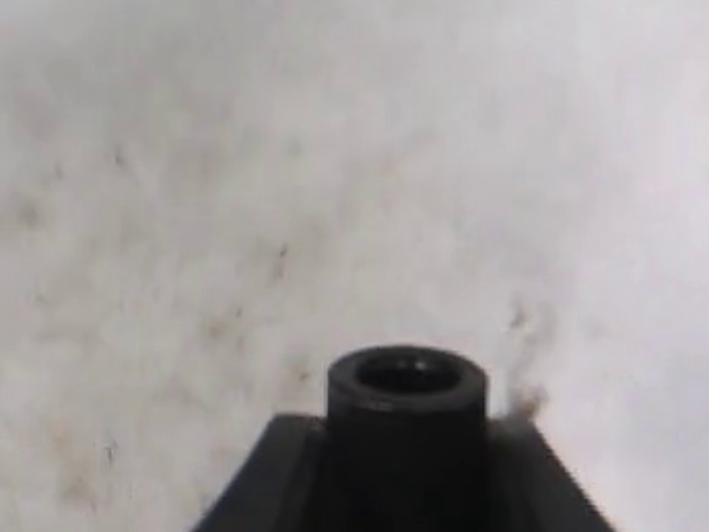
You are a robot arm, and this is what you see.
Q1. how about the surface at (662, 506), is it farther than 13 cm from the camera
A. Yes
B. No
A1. A. Yes

